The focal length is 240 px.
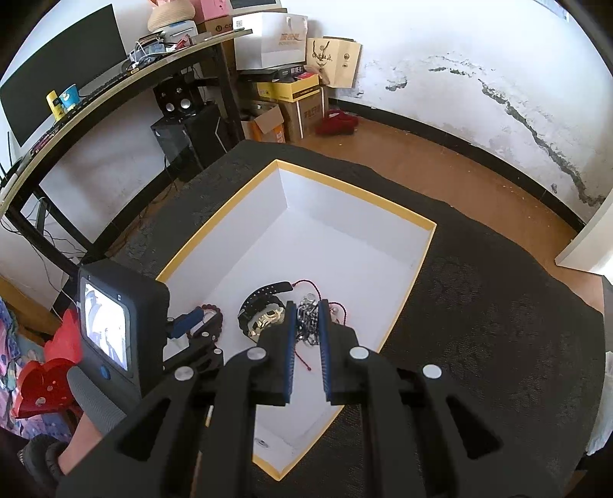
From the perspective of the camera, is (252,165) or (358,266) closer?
(358,266)

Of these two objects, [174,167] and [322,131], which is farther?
[322,131]

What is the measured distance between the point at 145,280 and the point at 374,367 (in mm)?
129

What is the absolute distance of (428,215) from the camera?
0.387 metres

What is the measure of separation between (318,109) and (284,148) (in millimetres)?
976

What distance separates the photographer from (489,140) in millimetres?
987

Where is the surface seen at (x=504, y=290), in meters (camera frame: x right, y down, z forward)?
(0.333, 0.067, 0.291)

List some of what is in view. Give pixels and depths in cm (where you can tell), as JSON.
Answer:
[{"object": "box", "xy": [402, 297]}, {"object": "dark cloth", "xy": [479, 326], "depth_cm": 27.0}, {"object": "silver chain", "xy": [308, 318]}]

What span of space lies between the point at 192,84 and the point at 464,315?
118.8cm

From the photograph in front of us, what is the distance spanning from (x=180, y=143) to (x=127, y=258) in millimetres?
771

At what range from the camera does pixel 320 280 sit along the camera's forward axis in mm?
334

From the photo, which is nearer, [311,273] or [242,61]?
[311,273]

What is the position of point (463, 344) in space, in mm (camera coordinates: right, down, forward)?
(221, 132, 262)

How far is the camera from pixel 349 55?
102.8cm

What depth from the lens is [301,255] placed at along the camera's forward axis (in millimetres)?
359

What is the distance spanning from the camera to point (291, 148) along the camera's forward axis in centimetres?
53.4

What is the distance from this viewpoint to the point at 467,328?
27.2cm

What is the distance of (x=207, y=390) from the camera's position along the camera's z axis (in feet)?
0.216
